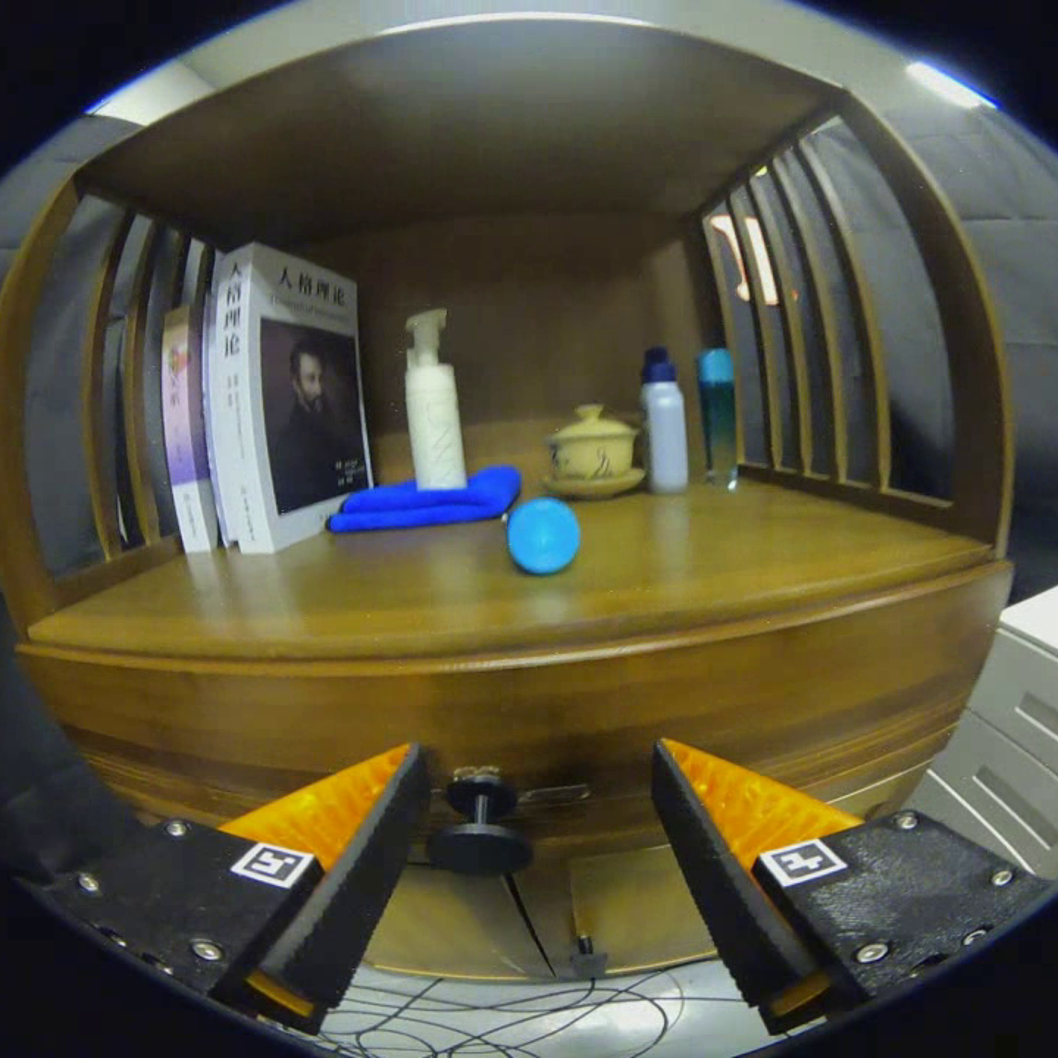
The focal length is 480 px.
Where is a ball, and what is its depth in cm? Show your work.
Pixel: (542, 535)
Opposite edges: (506, 536), (579, 536)
Apparent size = 579 − 506 = 73 px
True size ≈ 3.1 cm
Depth = focal length × true size / apparent size = 480 × 3.1 / 73 = 20.4 cm
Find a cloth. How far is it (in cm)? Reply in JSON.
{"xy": [429, 504], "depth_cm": 34.0}
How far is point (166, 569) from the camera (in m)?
0.273
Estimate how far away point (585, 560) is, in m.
0.225
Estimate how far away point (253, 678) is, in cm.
14.7
